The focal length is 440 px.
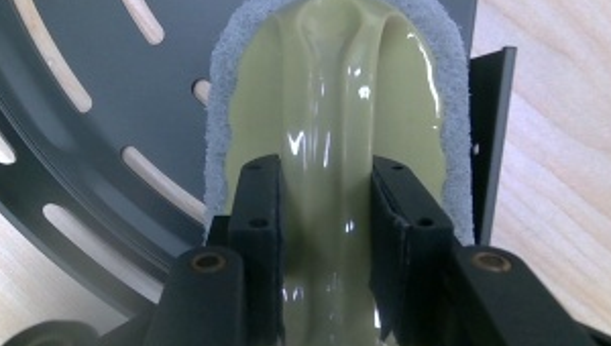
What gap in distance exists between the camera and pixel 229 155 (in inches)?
4.78

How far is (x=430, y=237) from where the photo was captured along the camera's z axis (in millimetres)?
76

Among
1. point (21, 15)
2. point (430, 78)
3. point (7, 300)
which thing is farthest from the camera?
point (7, 300)

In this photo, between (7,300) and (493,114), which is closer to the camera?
(493,114)

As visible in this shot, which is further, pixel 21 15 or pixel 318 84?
pixel 21 15

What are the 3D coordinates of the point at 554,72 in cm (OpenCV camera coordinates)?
(9.3, -3.8, 16.9)

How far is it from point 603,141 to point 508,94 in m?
0.083

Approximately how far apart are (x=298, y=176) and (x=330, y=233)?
0.014 metres

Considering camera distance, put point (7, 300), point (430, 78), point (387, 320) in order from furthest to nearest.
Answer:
point (7, 300) → point (430, 78) → point (387, 320)

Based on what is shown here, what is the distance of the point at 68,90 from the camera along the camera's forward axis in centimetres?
17.3

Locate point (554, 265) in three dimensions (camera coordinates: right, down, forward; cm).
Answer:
(10.0, 3.7, 18.3)

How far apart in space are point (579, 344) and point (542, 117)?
0.451ft

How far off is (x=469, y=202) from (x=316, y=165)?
0.057 m

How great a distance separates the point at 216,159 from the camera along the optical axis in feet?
0.411

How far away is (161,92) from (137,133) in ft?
0.064

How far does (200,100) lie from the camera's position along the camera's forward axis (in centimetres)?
17.3

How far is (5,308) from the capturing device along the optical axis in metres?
0.191

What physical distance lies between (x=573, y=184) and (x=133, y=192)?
0.175 m

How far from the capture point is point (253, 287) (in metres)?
0.077

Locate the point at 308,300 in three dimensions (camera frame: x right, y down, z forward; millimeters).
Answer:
(0, 27, 95)

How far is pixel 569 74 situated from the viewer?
0.169m

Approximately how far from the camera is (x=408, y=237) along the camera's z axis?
0.250ft
